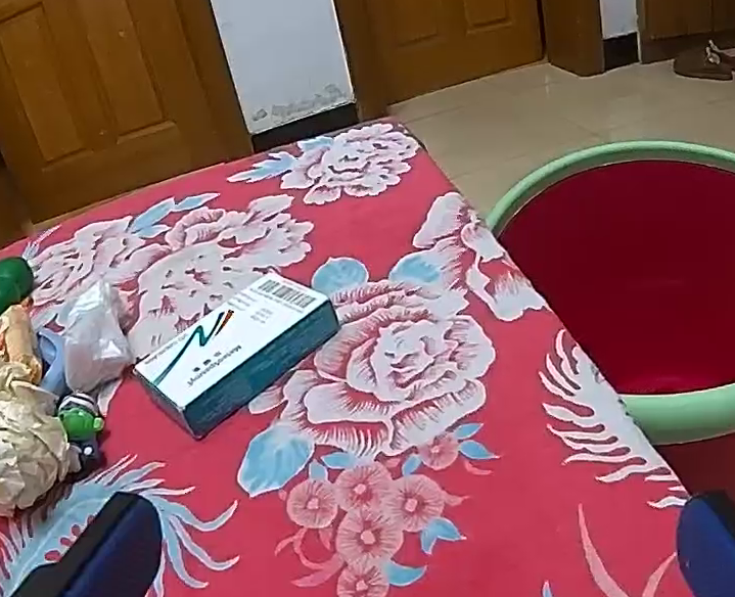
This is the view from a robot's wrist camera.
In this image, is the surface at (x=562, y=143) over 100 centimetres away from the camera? Yes
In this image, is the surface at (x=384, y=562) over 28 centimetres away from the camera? No
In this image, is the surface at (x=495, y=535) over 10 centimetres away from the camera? Yes
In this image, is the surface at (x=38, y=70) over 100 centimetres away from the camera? Yes
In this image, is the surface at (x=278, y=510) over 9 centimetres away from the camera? Yes
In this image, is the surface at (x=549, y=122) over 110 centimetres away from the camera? Yes
